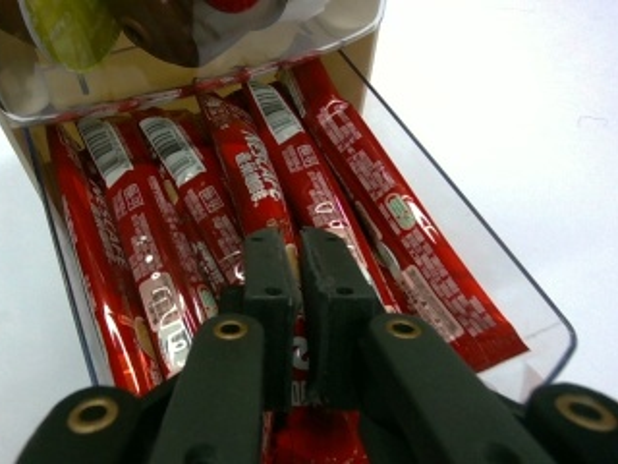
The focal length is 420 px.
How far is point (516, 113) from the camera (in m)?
0.276
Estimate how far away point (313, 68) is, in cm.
17.2
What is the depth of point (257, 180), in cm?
14.2
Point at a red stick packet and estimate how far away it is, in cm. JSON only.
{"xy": [449, 298], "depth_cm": 12.7}
